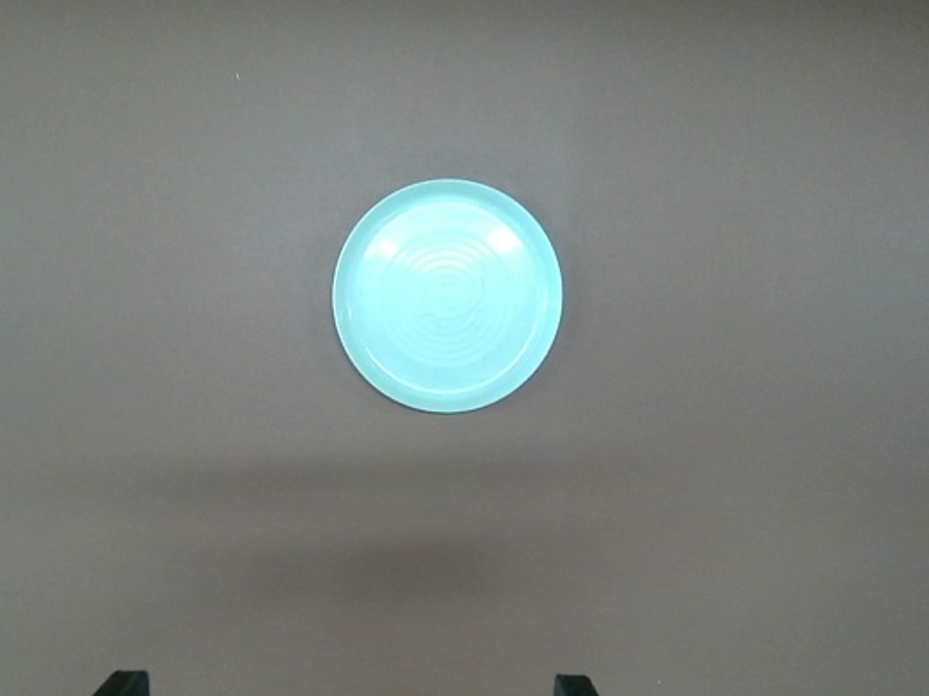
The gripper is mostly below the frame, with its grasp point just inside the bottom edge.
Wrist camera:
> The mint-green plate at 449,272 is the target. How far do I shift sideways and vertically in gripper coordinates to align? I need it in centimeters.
5.2 cm right / 15.7 cm up
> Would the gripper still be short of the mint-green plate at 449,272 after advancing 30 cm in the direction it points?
Yes
